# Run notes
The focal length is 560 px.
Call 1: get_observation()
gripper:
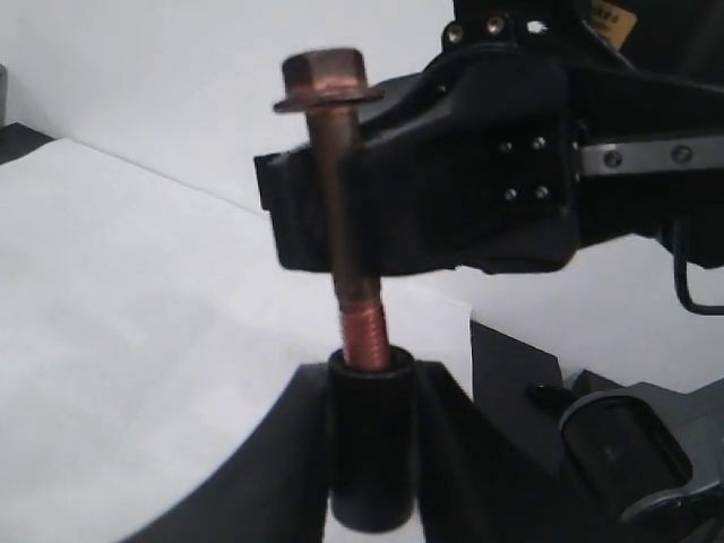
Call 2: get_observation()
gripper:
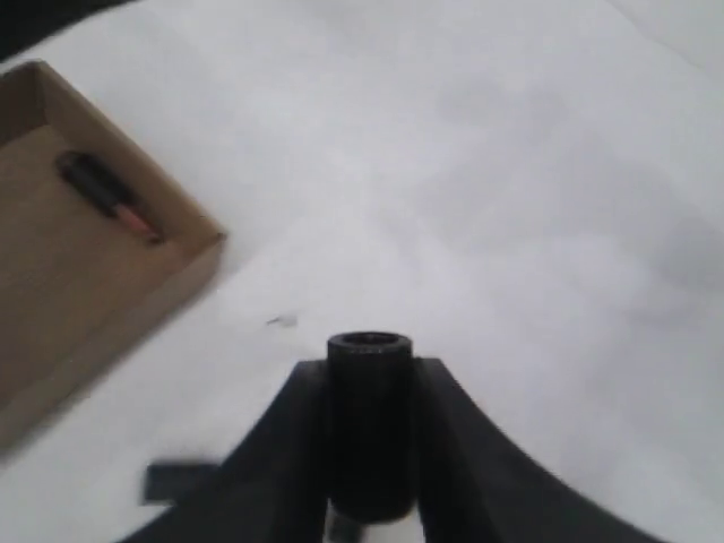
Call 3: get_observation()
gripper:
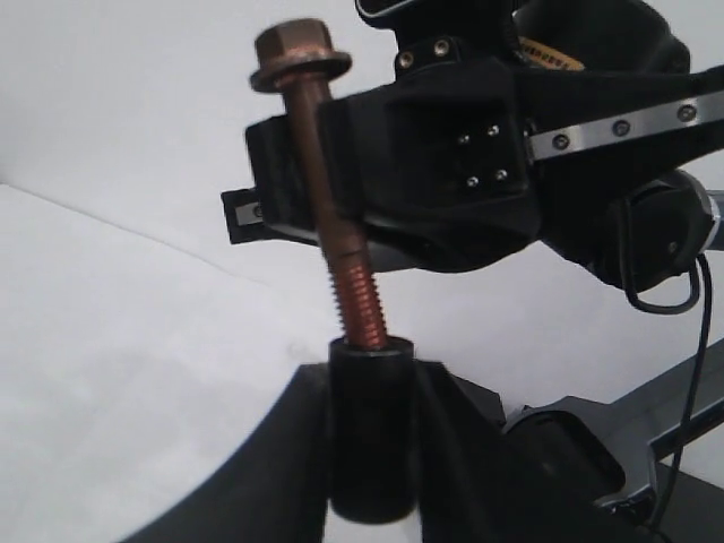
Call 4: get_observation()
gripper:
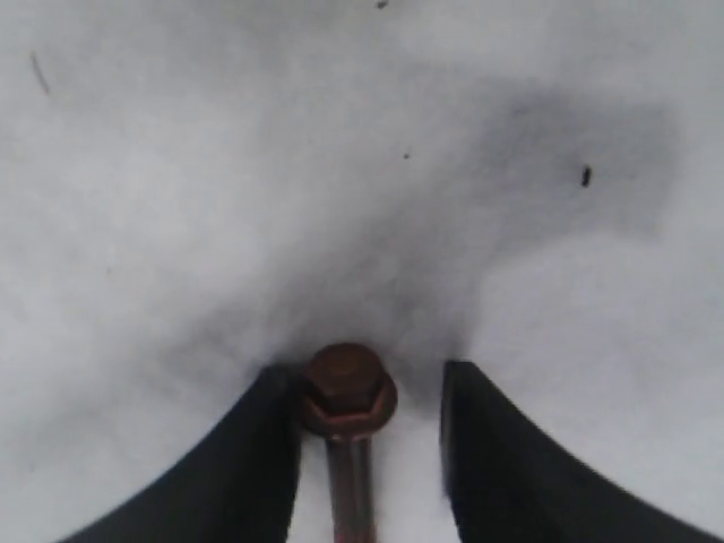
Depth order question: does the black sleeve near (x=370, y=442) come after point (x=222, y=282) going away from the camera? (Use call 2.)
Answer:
no
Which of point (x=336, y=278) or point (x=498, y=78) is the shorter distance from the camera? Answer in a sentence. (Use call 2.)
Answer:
Depth-wise, of point (x=336, y=278) and point (x=498, y=78), the nearer is point (x=336, y=278).
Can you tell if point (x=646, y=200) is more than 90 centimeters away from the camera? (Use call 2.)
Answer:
no
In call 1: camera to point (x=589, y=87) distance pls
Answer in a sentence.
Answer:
The estimated depth of point (x=589, y=87) from the camera is 13.5 centimeters.
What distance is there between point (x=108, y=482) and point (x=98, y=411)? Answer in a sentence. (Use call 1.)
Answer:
distance from point (x=108, y=482) to point (x=98, y=411) is roughly 6.1 centimeters
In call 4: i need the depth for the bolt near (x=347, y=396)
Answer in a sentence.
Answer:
The bolt near (x=347, y=396) appears at a camera distance of 10.2 centimeters.
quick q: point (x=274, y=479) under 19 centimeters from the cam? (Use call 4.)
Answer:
yes
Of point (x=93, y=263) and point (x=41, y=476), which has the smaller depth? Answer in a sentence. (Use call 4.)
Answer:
Comparing point (x=93, y=263) and point (x=41, y=476), the smaller distance from the camera belongs to point (x=93, y=263).
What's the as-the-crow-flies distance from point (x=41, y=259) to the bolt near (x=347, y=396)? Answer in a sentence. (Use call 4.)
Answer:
The distance of point (x=41, y=259) from the bolt near (x=347, y=396) is about 5.6 centimeters.
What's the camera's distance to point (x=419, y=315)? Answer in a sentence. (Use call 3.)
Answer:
The estimated depth of point (x=419, y=315) from the camera is 68.3 centimeters.
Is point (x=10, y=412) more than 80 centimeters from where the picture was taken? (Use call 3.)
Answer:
no
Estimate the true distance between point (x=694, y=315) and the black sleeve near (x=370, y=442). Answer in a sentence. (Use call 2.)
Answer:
As the crow flies, point (x=694, y=315) to the black sleeve near (x=370, y=442) is 34.2 centimeters.
